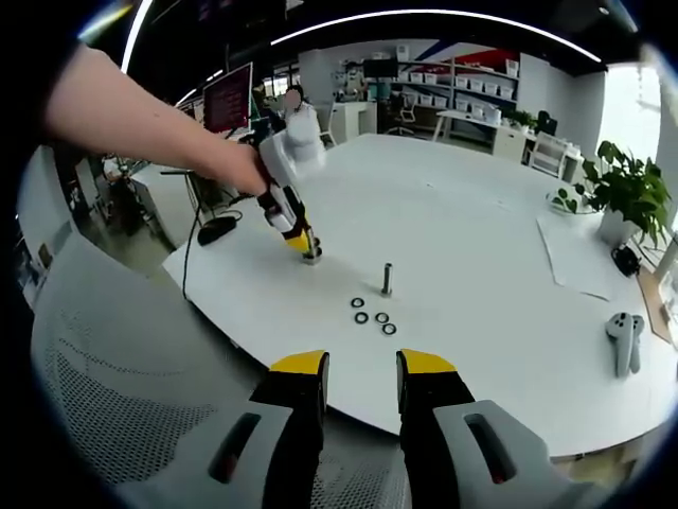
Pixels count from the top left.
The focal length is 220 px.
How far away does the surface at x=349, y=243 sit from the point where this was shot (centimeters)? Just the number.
42
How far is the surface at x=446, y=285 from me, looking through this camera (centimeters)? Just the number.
33
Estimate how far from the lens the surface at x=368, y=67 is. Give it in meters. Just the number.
3.25
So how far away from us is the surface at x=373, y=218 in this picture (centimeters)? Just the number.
48
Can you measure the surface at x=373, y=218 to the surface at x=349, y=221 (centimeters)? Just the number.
5
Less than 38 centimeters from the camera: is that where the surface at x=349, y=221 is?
no
